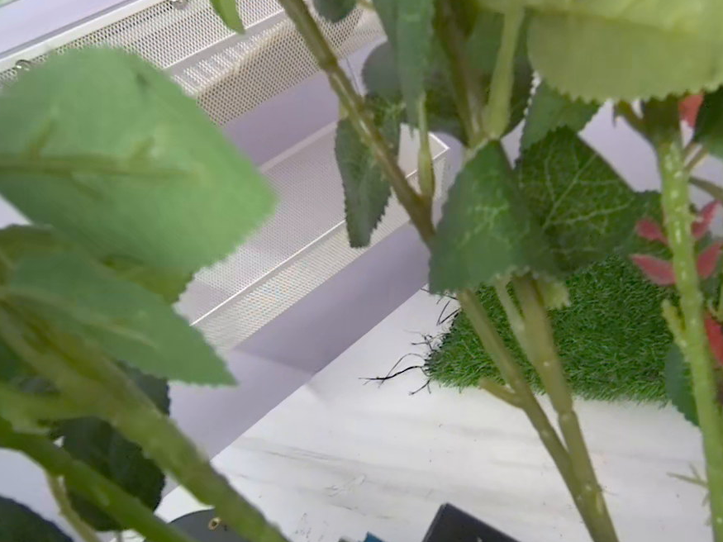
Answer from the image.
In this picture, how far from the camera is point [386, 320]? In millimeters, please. 738 millimeters.
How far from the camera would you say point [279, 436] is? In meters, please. 0.641 meters.
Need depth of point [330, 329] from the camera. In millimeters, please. 743 millimeters.
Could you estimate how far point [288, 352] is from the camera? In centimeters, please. 72.0 centimeters.
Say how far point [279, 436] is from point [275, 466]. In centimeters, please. 4.3 centimeters.
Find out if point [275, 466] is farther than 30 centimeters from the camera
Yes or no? Yes.
